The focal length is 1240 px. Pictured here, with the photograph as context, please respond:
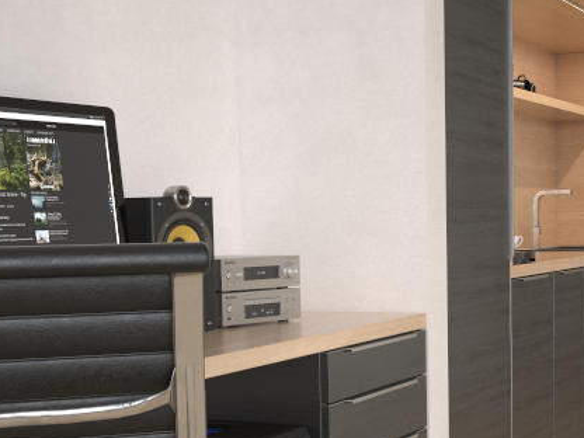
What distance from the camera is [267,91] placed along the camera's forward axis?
372 cm

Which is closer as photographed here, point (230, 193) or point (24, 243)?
point (24, 243)

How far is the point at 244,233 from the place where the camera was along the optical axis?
3.76 metres

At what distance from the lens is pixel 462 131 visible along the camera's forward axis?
12.3ft

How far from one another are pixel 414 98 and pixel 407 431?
0.92m

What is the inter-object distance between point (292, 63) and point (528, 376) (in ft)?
4.74

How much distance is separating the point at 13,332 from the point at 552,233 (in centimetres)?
538

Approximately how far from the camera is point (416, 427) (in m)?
3.40

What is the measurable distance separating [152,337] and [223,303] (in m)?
1.50

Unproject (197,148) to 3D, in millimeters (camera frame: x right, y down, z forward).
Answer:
(-264, -196, 3559)

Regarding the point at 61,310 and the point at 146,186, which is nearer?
the point at 61,310

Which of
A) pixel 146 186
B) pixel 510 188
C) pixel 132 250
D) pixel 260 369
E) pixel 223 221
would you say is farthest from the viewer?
pixel 510 188

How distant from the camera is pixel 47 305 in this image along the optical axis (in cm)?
155

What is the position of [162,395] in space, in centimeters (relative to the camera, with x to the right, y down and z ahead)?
(-17, 23, 159)

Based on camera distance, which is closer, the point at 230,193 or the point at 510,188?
the point at 230,193

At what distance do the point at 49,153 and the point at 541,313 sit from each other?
7.41 ft

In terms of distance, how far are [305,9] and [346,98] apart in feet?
0.95

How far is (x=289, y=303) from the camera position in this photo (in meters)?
3.28

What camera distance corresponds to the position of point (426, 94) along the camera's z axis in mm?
3484

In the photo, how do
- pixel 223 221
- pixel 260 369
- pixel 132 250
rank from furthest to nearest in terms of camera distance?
pixel 223 221
pixel 260 369
pixel 132 250

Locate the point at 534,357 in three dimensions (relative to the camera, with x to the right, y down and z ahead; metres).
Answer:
(0.86, 0.49, 4.37)

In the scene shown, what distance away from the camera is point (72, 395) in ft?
5.25

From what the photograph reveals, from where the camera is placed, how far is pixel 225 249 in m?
3.68
